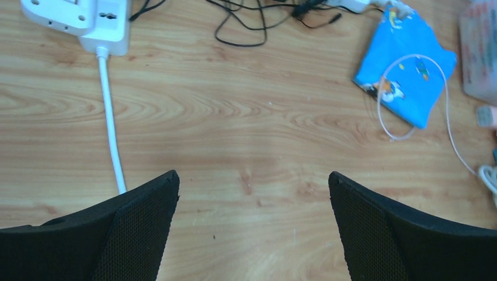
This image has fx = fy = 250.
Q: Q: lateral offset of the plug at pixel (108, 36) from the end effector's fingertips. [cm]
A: 16.2 cm to the left.
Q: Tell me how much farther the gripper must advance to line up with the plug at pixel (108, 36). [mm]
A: 181 mm.
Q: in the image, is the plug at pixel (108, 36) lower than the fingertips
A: No.
